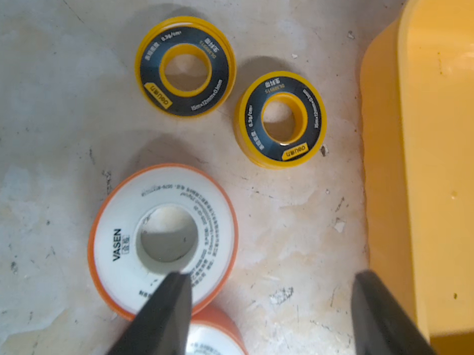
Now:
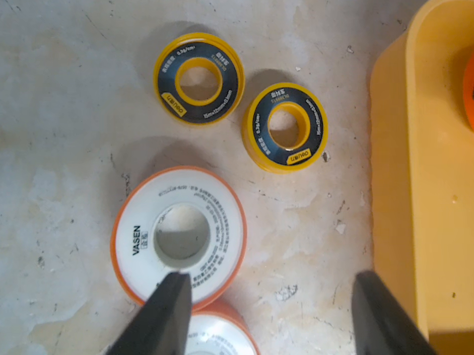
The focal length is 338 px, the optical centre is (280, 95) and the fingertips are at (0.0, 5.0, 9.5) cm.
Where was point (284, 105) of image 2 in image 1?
[279, 96]
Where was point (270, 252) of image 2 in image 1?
[264, 252]
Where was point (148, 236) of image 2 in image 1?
[130, 240]
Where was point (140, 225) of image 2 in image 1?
[121, 228]
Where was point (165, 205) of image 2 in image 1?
[149, 206]
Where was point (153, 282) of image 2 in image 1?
[136, 290]
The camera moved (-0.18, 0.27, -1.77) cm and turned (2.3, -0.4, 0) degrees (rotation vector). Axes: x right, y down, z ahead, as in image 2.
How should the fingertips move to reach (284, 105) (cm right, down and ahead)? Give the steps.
Same point in image 1: (279, 96)
Lens distortion: small
Without the rotation = (279, 96) rotated by (-2.3, 0.4, 0) degrees = (281, 110)
Disparity in y = 110 - 105 = 5 px, too small to triangulate
Depth by eye ≈ 22.1 cm
Right of the camera = (x - centre x) · depth / focal length = (284 - 280) · 22.1 / 338 = 0.3 cm
Down from the camera = (y - centre y) · depth / focal length = (105 - 95) · 22.1 / 338 = 0.7 cm
From the fingertips = (right, down, depth) - fingertips = (0.3, 0.7, 22.1) - (0.0, 5.0, 9.5) = (0.3, -4.3, 12.6) cm
Would the fingertips close on that exact spot? no
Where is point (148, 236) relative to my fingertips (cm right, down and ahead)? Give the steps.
Same point in image 1: (130, 240)
Lens distortion: small
Without the rotation = (130, 240) rotated by (-2.3, 0.4, 0) degrees = (130, 256)
Disparity in y = 256 - 236 = 20 px
Pixels from centre = 256 - 95 = 161 px
Depth = (focal length · move down - pixels from centre · move ahead) / disparity = (338 · 0.27 - 161 · (-1.77)) / 20 = (91.26 - (-284.97)) / 20 = 376.23 / 20 = 18.8 cm
Right of the camera ≈ -7.3 cm
Down from the camera ≈ 7.4 cm
From the fingertips = (right, down, depth) - fingertips = (-7.3, 7.4, 18.8) - (0.0, 5.0, 9.5) = (-7.3, 2.4, 9.3) cm
Would the fingertips close on that exact spot? no
